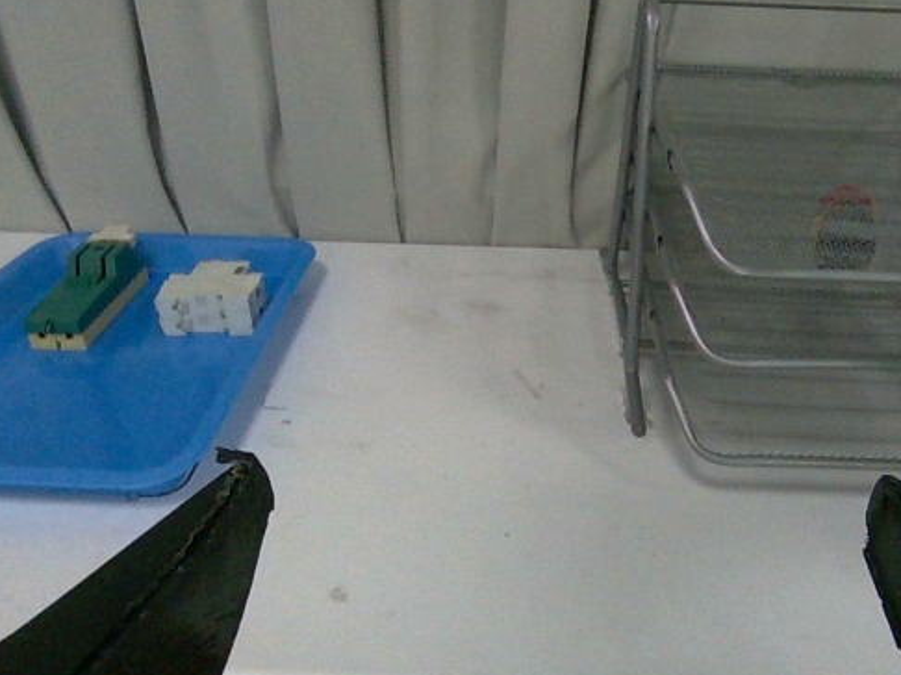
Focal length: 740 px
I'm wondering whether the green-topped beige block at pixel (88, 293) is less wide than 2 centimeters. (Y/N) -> N
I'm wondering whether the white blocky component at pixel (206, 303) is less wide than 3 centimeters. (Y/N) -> N
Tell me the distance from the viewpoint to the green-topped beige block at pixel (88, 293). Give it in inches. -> Around 23.5 inches
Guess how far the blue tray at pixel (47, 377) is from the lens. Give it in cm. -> Around 54.8 centimeters
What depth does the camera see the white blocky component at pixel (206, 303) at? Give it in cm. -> Around 58.6 centimeters
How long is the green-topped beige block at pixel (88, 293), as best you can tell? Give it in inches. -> Around 4.7 inches
